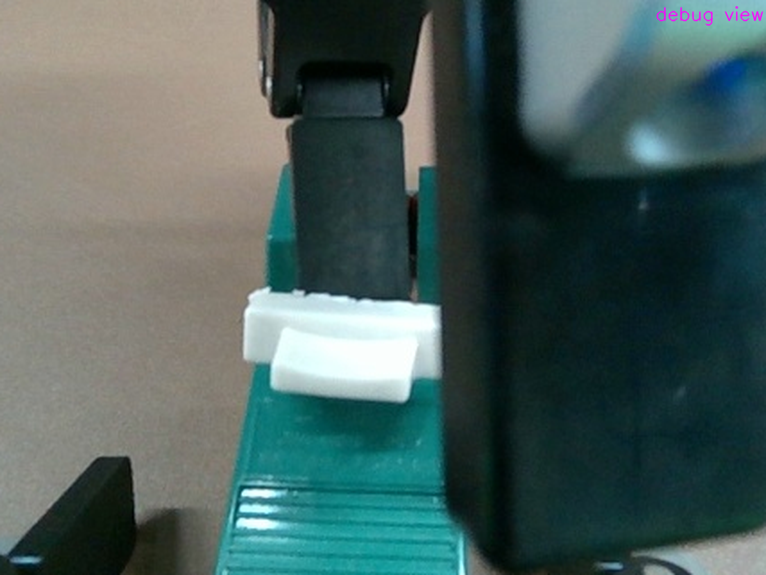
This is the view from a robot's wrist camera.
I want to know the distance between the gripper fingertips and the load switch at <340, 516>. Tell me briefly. roughly 4.5 centimetres
